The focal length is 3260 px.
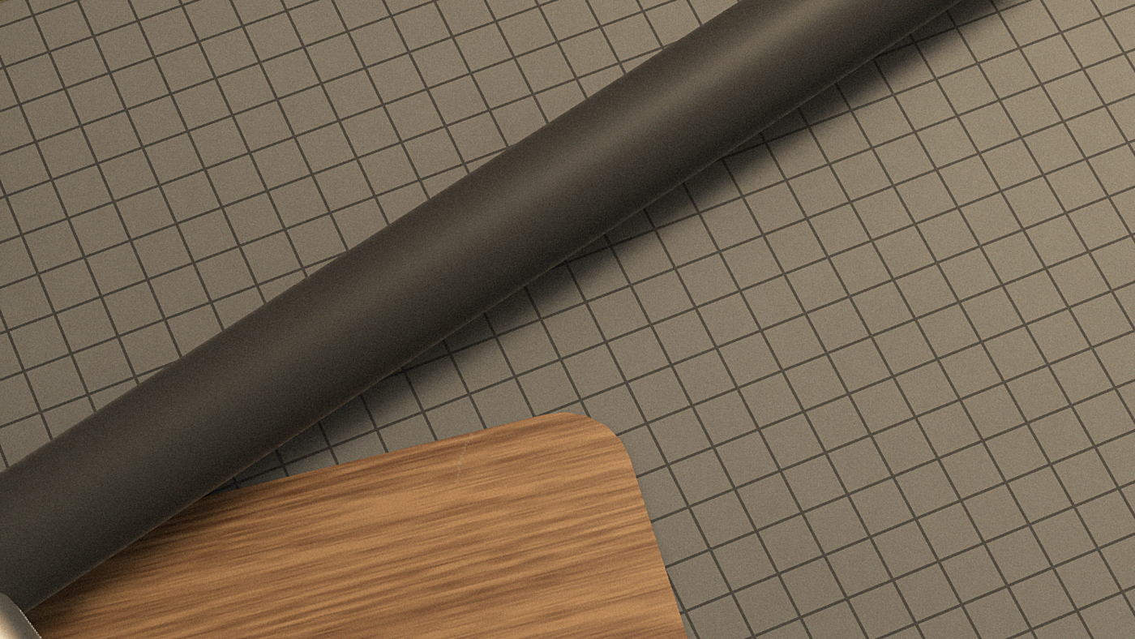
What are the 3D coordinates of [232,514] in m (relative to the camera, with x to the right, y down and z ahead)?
(-0.065, 0.038, 0.637)

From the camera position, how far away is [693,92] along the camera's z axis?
0.655m

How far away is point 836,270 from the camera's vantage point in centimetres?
66.6

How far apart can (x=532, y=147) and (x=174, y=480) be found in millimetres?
99

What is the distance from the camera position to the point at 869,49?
673 millimetres

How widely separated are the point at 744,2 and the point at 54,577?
0.184 m

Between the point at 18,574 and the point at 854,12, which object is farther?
the point at 854,12

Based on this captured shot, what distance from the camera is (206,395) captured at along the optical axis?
620 millimetres

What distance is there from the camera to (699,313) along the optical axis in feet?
2.168

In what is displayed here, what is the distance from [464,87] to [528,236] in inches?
2.18

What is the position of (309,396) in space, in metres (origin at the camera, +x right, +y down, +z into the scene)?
(-0.050, 0.015, 0.628)

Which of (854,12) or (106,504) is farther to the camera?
(854,12)

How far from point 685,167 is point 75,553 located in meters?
0.146

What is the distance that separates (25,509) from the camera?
60.8cm

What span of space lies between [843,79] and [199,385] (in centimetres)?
15.8

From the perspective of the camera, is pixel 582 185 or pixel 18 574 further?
pixel 582 185

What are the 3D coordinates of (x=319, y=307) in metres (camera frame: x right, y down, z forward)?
(-0.048, -0.002, 0.630)

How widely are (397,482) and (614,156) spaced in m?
0.078

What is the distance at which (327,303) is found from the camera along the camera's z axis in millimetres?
630

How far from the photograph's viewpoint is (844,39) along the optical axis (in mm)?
667

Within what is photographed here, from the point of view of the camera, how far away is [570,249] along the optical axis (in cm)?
65.1
